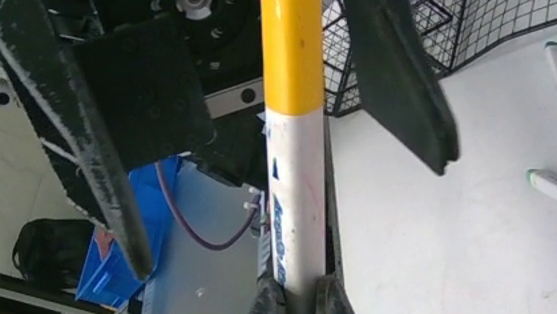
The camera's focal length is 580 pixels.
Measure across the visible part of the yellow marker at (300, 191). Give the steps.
Real size: about 1.3 cm
Edge pixels: (269, 192), (323, 191)
Size in pixels = sqrt((323 - 269)^2 + (192 - 191)^2) = 54 px
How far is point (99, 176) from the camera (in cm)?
15.5
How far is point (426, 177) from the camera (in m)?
0.504
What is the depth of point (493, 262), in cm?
41.0
